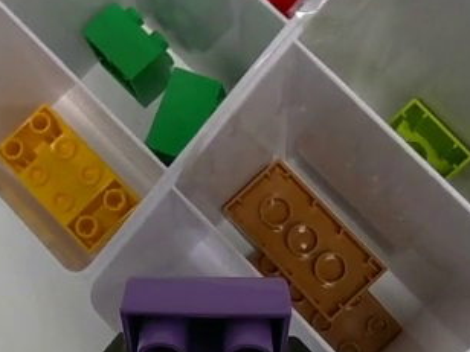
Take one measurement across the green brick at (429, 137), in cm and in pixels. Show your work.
True size ≈ 3.2 cm
Edge pixels: (402, 110), (461, 169)
Size in pixels = √((461 − 402)² + (169 − 110)²) = 83 px
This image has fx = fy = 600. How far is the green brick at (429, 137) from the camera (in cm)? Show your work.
Distance from the camera = focal length × true size / size in pixels = 600 × 3.2 / 83 = 23.1 cm
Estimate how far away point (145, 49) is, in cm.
24.9
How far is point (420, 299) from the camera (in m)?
0.249
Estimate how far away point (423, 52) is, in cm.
20.0
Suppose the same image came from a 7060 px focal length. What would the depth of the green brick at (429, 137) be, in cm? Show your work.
Distance from the camera = focal length × true size / size in pixels = 7060 × 3.2 / 83 = 272.2 cm
